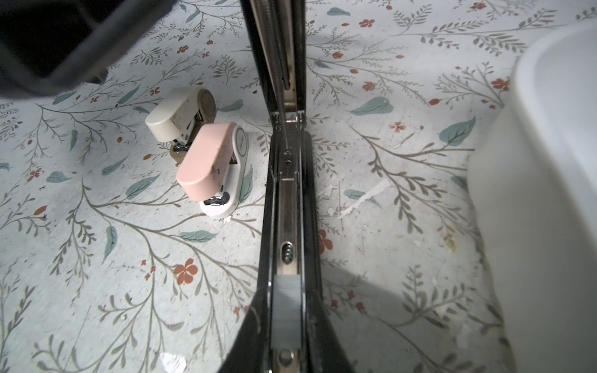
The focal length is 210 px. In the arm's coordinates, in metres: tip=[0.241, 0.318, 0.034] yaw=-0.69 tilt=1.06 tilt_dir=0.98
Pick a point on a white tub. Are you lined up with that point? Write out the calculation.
White tub: pixel (533, 162)
Going straight down, the gripper lands at: (293, 305)
Gap right in the image: about 0.093 m
Gap up in the image: about 0.034 m
Image right, in the arm's axes = (cos(yaw), sin(yaw)) = (cos(-0.69), sin(-0.69)) = (0.771, -0.637)
Image up, in the arm's axes = (-sin(yaw), cos(yaw)) = (0.637, 0.771)
Move = gap right * image right + gap up * image up = 0.093 * (0.771, -0.637) + 0.034 * (0.637, 0.771) = (0.093, -0.033) m
New position = tip + move = (0.241, 0.318) + (0.093, -0.033) = (0.334, 0.285) m
Length of the move = sqrt(0.093^2 + (-0.033)^2) = 0.099 m
Lined up (within 0.02 m)? 0.099 >= 0.02, so no
